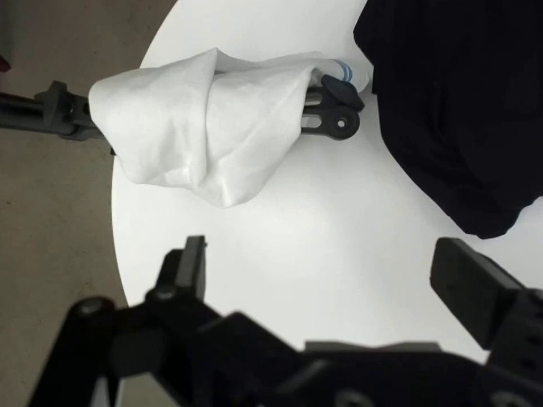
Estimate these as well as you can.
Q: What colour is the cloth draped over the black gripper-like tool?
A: White
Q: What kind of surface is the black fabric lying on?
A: A white, rounded tabletop
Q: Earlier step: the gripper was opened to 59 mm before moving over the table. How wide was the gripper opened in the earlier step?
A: The gripper was opened to 59 mm.
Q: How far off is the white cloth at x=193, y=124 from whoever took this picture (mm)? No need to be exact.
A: 310
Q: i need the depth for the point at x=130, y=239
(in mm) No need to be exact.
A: 624
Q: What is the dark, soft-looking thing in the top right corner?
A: A piece of black fabric
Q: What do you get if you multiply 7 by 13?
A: 91
